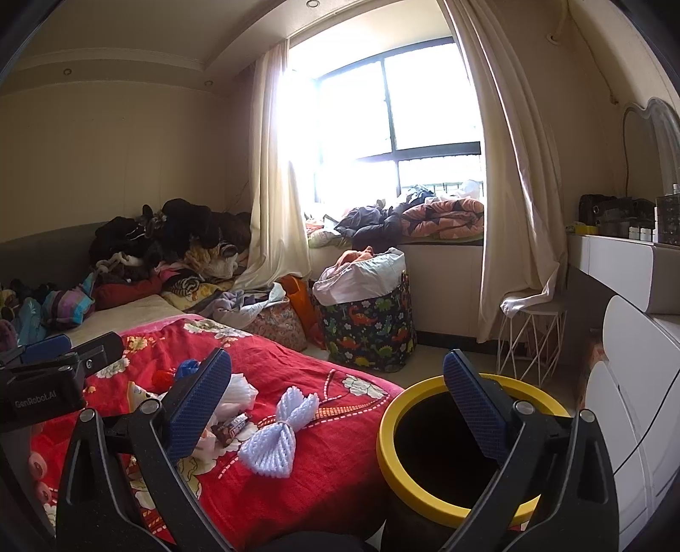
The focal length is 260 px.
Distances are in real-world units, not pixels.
Going straight from pixel [133, 165] to pixel [380, 297] covers 2.49 m.
Of the two, pixel [542, 198] and pixel [133, 165], the one nearest the camera is pixel [542, 198].
As for pixel [380, 297] and pixel [416, 66], the farther away is pixel [416, 66].
The distance between the lens and pixel [375, 194] is 2.34 m.
The picture puts pixel [417, 355] at a depth of 1.45 m.
The distance from the camera to pixel [469, 340] is 1.38 m.
